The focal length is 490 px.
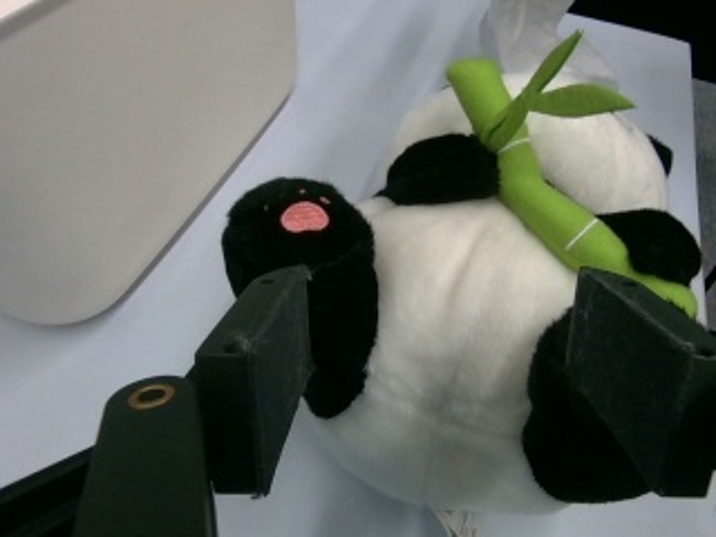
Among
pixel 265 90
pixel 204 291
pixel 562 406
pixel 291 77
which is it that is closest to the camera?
pixel 562 406

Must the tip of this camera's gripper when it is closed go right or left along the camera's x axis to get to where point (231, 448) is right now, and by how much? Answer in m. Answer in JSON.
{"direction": "left", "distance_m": 0.038}

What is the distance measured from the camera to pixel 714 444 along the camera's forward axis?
6.6 cm

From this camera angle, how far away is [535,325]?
14.8 cm

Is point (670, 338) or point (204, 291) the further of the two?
point (204, 291)

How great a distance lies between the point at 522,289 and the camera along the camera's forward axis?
150 millimetres

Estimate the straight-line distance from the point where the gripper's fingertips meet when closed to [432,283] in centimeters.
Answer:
4.2

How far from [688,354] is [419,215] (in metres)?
0.11

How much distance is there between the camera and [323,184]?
0.16 m

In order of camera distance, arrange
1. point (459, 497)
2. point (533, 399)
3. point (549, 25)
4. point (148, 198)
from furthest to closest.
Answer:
1. point (549, 25)
2. point (148, 198)
3. point (459, 497)
4. point (533, 399)

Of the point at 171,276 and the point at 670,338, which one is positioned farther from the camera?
the point at 171,276

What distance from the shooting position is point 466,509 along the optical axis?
170 mm

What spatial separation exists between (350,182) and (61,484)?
0.881ft

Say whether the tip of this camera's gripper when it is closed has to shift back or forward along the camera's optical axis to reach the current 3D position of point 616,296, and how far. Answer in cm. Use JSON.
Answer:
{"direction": "back", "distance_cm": 3.0}

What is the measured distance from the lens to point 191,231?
293 millimetres

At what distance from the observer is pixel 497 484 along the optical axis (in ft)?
0.51

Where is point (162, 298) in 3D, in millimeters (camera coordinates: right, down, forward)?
(-104, 16, 268)

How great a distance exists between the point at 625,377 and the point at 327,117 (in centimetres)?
30.8

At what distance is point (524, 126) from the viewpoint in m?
0.17

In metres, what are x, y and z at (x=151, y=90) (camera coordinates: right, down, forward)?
(-0.089, -0.078, 0.219)

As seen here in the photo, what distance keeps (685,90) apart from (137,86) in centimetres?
41.0

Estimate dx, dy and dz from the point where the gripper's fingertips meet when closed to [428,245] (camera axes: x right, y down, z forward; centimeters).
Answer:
(0.5, -1.5, 4.9)

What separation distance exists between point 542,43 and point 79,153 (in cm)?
33.9

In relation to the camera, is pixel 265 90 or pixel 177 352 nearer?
pixel 177 352

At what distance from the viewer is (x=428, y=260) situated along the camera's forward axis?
0.16 meters

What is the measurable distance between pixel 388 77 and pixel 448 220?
0.25 m

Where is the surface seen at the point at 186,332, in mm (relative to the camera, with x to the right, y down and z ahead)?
(-87, 33, 257)
